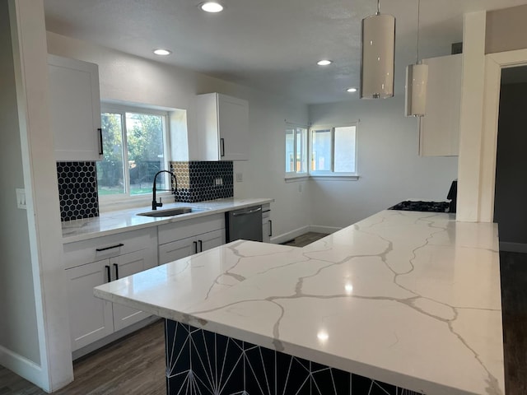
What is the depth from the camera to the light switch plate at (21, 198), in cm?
210.3
